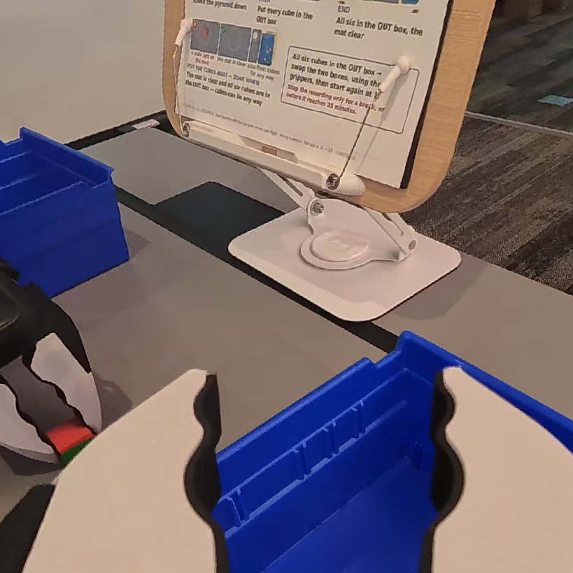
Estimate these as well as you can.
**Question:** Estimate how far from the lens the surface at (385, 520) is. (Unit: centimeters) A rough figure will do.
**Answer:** The surface at (385, 520) sits about 34 cm away.

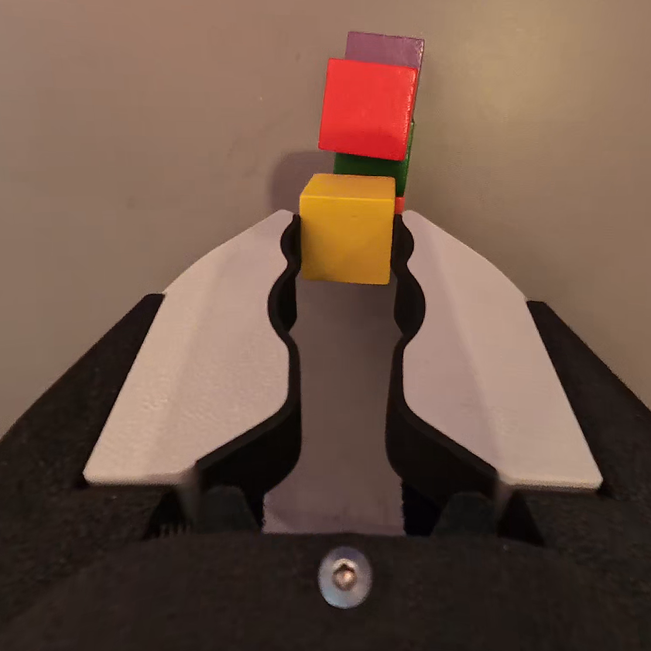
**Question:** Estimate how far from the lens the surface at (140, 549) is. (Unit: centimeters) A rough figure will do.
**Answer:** The surface at (140, 549) sits about 6 cm away.

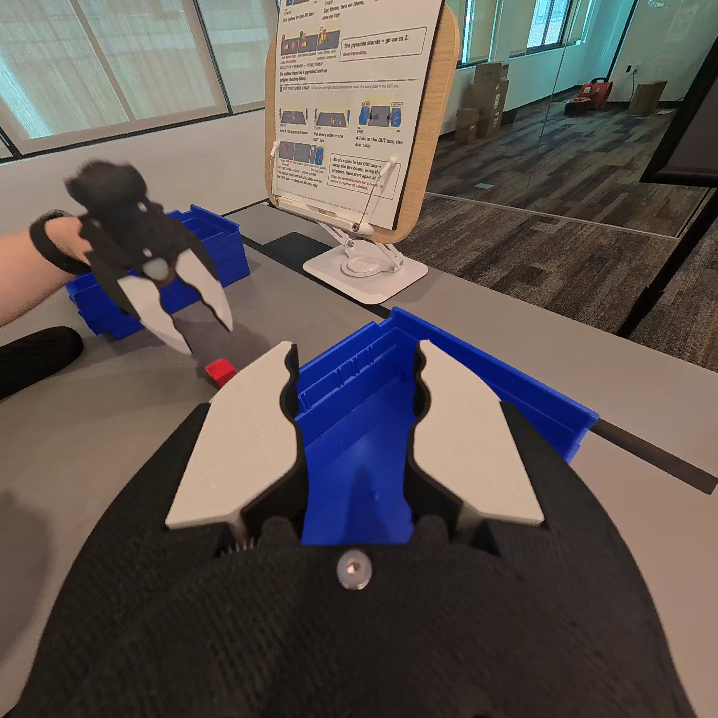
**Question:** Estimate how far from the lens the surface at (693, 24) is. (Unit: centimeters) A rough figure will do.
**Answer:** The surface at (693, 24) sits about 398 cm away.

